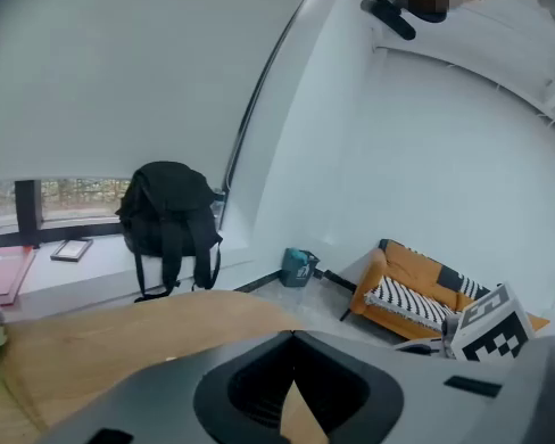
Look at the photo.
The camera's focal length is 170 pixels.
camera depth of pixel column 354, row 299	97.7 cm.
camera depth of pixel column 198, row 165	78.2 cm.
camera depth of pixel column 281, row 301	112.6 cm.
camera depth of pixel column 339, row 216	163.2 cm.
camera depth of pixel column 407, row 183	131.4 cm.
